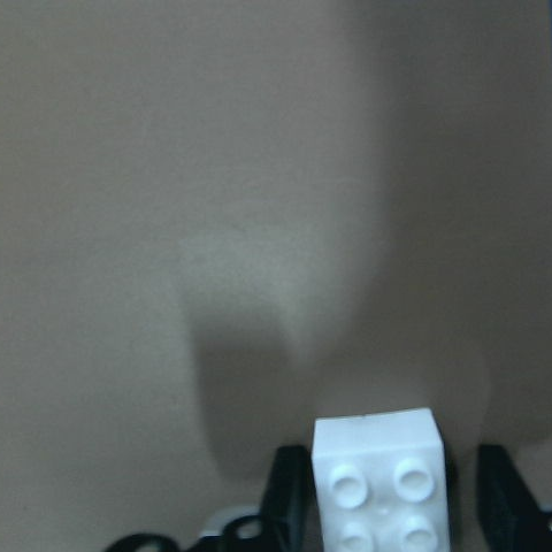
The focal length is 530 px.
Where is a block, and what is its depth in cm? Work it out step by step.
Location: (377, 462)
Edge pixels: (317, 488), (444, 479)
Size in the image = √((444 - 317)² + (488 - 479)²) = 127 px
Physical size ≈ 3.2 cm
Distance from the camera = focal length × physical size / size in the image = 530 × 3.2 / 127 = 13.4 cm
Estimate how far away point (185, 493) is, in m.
0.159
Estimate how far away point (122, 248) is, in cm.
14.3
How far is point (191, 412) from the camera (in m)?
0.153
